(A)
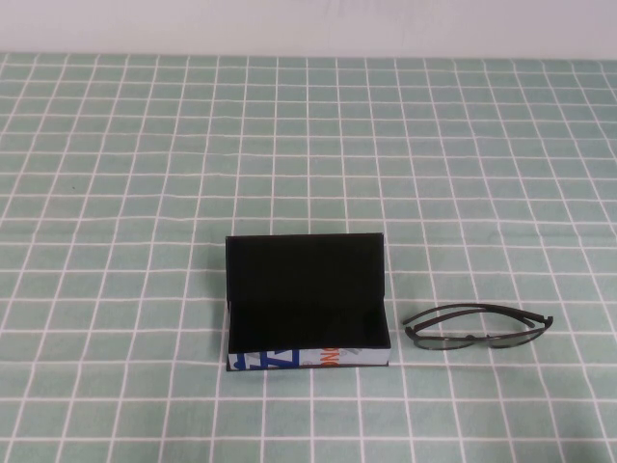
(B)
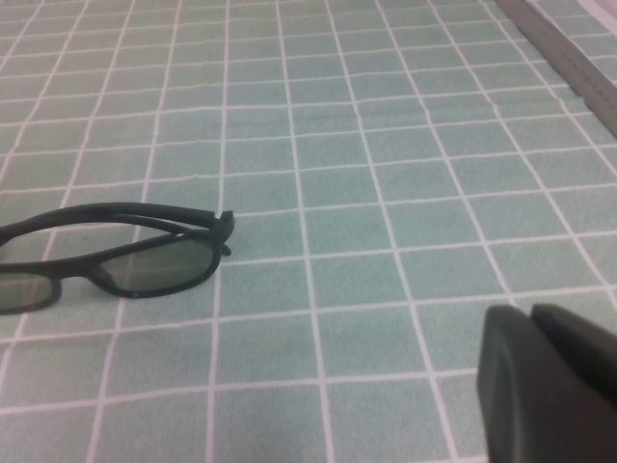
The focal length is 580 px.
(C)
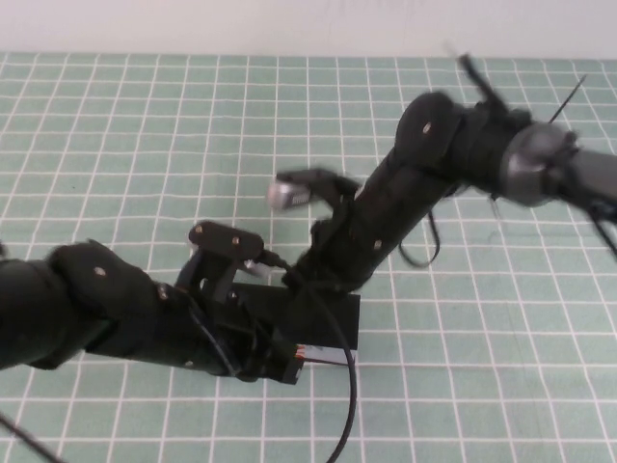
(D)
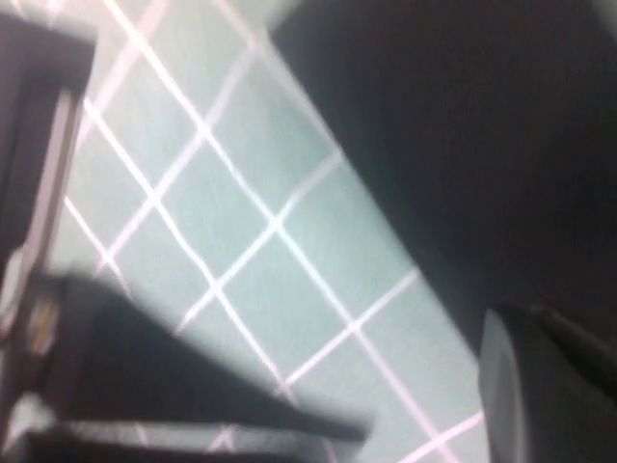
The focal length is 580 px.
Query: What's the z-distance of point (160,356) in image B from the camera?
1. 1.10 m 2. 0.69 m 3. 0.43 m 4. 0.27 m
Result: 4.
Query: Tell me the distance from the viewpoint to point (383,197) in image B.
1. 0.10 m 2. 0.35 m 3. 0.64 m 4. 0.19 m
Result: 2.
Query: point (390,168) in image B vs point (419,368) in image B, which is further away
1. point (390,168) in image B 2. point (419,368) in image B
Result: 1.
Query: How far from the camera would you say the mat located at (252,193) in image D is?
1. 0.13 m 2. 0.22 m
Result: 2.
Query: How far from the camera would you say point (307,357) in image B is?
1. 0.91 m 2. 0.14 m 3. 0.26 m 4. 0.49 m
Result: 3.
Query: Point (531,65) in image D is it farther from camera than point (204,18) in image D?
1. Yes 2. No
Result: 2.
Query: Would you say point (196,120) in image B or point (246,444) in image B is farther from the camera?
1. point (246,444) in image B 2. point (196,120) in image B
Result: 2.
